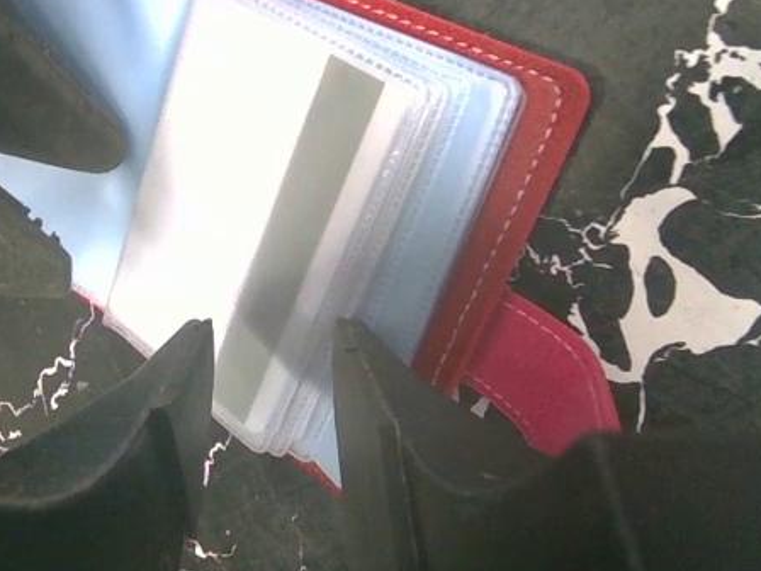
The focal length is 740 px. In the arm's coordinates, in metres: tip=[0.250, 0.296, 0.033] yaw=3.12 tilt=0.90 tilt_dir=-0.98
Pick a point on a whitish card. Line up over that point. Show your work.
Whitish card: at (248, 189)
Where the gripper would land: (294, 323)
Gap right in the image ≈ -0.012 m
Gap up in the image ≈ 0.028 m
Image right, in the arm's axes = (cos(yaw), sin(yaw)) = (cos(3.12), sin(3.12)) = (-1.000, 0.022)
Image up, in the arm's axes = (-sin(yaw), cos(yaw)) = (-0.022, -1.000)
Move = gap right * image right + gap up * image up = -0.012 * (-1.000, 0.022) + 0.028 * (-0.022, -1.000) = (0.011, -0.028) m
Target = tip + move = (0.250, 0.296) + (0.011, -0.028) = (0.261, 0.268) m
Length of the move = sqrt(0.011^2 + (-0.028)^2) = 0.030 m
Lined up before moving (within 0.02 m)? 0.030 >= 0.02, so no
